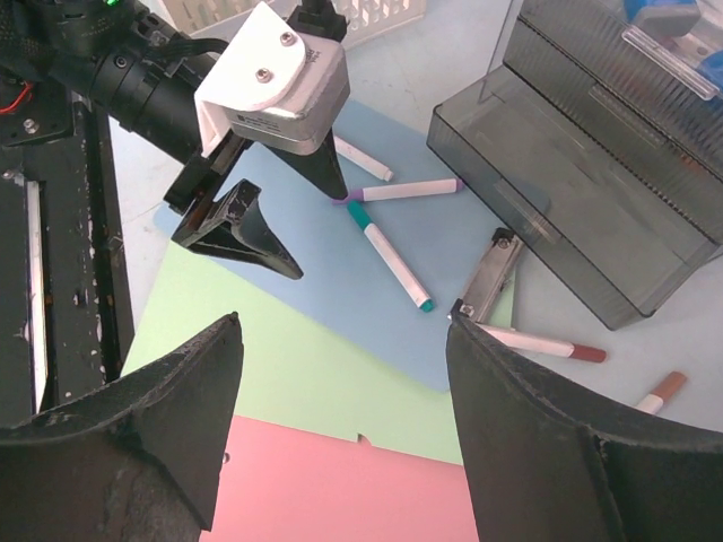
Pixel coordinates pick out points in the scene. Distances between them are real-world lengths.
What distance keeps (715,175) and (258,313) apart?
359 mm

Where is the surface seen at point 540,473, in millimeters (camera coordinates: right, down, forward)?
(29, 33, 79)

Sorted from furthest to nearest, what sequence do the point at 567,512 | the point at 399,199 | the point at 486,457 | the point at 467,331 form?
1. the point at 399,199
2. the point at 467,331
3. the point at 486,457
4. the point at 567,512

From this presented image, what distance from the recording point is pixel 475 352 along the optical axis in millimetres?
117

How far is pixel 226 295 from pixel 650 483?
400 mm

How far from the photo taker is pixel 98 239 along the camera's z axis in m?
0.447

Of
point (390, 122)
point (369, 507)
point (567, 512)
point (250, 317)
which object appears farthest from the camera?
point (390, 122)

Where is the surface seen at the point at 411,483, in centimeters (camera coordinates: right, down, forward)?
(3.8, 16.2, 37.0)

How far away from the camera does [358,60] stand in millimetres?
518

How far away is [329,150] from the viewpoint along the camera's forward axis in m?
0.317

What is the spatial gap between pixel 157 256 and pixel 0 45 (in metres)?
0.236

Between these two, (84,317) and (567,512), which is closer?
(567,512)

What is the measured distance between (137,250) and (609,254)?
16.16 inches

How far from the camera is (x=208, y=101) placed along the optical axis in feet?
0.614

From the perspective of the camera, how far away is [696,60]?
0.356m

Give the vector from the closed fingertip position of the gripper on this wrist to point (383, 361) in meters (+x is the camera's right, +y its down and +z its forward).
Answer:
(0.023, 0.057, 0.247)

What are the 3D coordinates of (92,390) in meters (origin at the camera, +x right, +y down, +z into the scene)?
(-0.225, 0.099, 0.398)

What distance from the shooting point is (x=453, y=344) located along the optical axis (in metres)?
0.138

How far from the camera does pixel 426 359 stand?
395 mm

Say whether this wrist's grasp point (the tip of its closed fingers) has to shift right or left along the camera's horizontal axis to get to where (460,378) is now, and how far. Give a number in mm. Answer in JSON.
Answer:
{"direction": "right", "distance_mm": 32}

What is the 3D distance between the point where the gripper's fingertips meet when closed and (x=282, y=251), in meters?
0.162

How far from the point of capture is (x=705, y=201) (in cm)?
36.3

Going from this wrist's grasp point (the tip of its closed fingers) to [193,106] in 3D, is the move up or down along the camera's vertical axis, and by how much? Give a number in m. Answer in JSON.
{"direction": "up", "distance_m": 0.100}

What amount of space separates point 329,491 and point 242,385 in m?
0.107

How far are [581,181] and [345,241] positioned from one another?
213 millimetres

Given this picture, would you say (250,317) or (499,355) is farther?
(250,317)

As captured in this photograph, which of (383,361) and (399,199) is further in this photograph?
(399,199)
